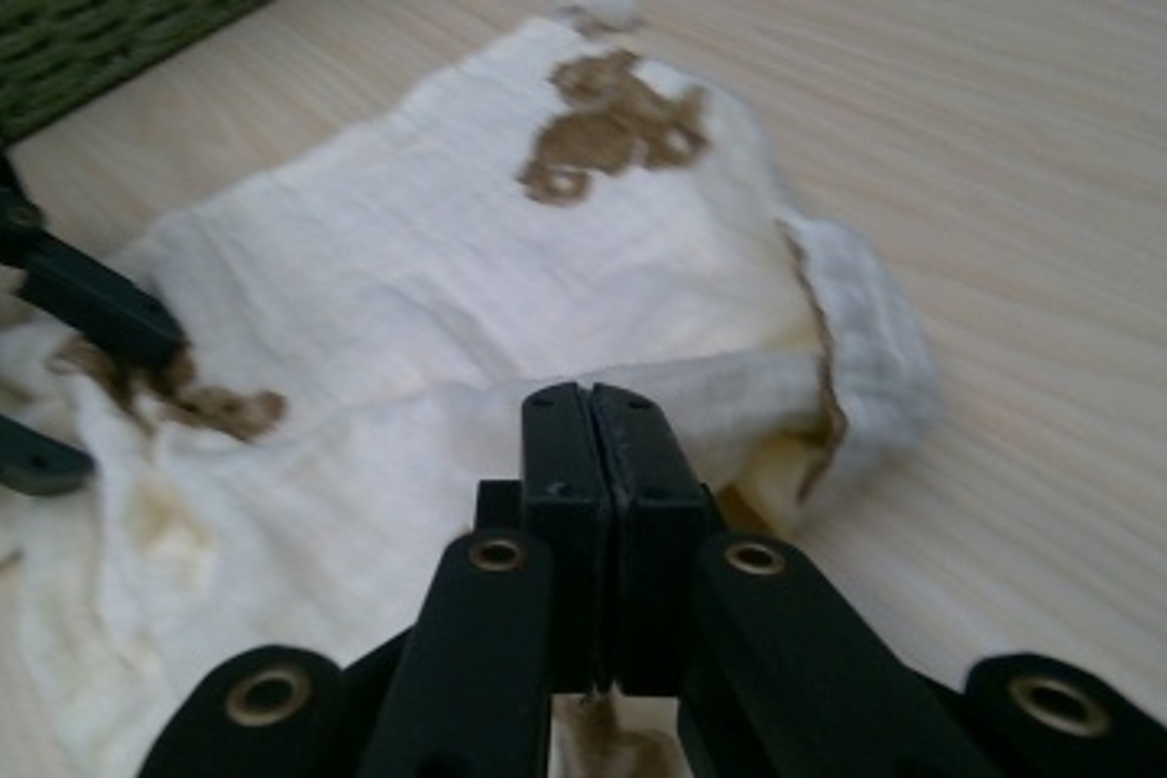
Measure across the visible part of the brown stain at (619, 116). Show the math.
Actual size ≈ 5.7 cm
Endpoints: (535, 144), (701, 89)
Size in pixels = √((701 - 535)² + (144 - 89)²) = 175 px
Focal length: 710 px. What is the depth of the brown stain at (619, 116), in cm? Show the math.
Depth = focal length · actual size / size in pixels = 710 · 5.7 / 175 = 23.1 cm
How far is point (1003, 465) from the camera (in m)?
0.154
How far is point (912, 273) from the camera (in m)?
0.184
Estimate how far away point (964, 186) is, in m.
0.197
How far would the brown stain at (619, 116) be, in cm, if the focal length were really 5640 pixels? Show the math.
Depth = focal length · actual size / size in pixels = 5640 · 5.7 / 175 = 183.7 cm
